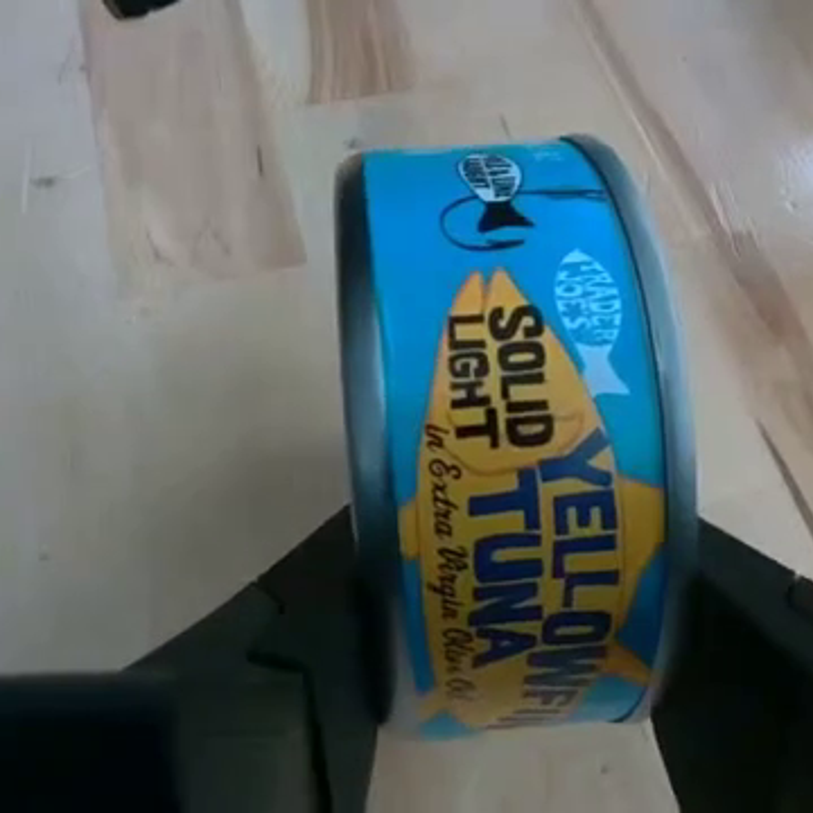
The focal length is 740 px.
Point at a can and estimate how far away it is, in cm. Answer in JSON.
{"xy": [513, 385], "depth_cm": 7.3}
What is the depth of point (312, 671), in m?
0.064
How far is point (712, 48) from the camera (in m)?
0.213
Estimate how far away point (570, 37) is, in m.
0.211
